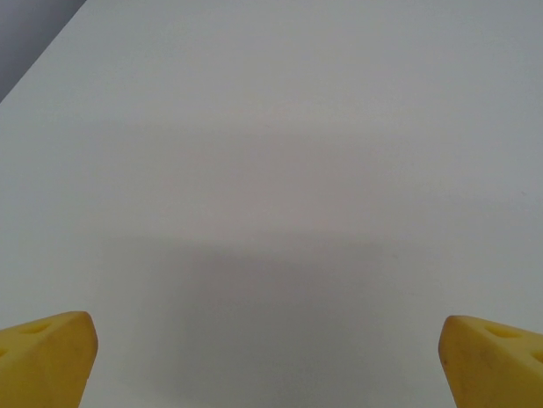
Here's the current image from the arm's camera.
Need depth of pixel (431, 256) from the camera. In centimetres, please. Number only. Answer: 18.4
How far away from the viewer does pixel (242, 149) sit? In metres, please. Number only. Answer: 0.235
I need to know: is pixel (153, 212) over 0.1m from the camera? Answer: yes
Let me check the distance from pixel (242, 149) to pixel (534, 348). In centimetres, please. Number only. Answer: 19.1
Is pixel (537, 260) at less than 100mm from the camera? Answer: no
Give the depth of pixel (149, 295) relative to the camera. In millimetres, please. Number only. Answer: 185
